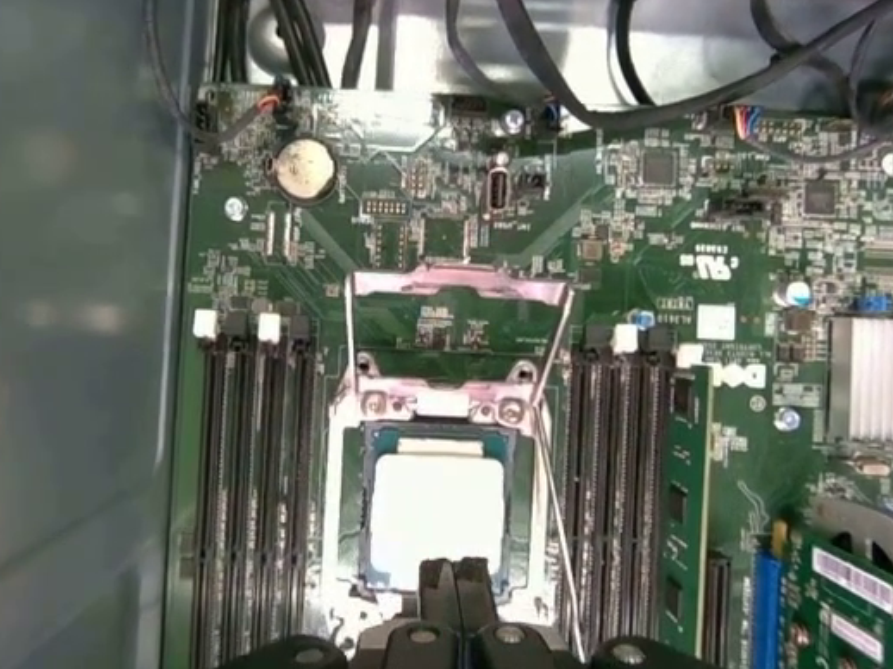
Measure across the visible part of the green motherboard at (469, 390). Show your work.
Physical size ≈ 22.6 cm
Edge pixels: (178, 386), (828, 395)
Size in the image = √((828 − 178)² + (395 − 386)²) = 650 px
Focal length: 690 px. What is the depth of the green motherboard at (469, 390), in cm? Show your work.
Depth = focal length × physical size ÷ size in the image = 690 × 22.6 ÷ 650 = 24.0 cm
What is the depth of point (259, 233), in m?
0.236
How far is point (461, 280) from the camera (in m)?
0.233
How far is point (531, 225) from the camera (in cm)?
23.8
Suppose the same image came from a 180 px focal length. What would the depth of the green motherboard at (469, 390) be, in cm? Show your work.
Depth = focal length × physical size ÷ size in the image = 180 × 22.6 ÷ 650 = 6.3 cm
